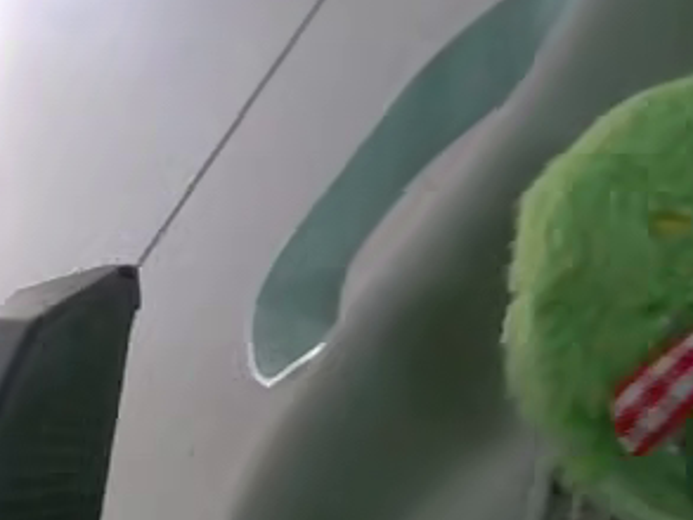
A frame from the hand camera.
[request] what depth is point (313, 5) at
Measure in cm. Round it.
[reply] 38
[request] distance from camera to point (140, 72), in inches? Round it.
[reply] 15
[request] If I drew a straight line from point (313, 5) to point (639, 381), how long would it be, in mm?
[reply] 319
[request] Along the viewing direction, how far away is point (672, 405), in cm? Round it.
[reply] 9
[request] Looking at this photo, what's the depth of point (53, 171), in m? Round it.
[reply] 0.36
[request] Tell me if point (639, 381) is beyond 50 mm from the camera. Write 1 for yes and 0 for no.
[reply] 1
